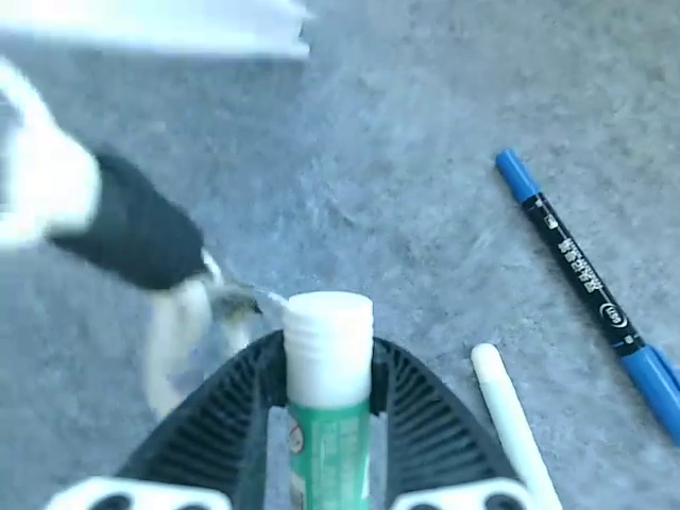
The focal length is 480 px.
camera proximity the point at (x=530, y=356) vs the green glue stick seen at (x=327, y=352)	the green glue stick seen at (x=327, y=352)
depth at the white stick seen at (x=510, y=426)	18.4 centimetres
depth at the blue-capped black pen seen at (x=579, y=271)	19.9 centimetres
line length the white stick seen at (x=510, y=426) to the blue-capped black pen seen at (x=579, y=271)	6.9 centimetres
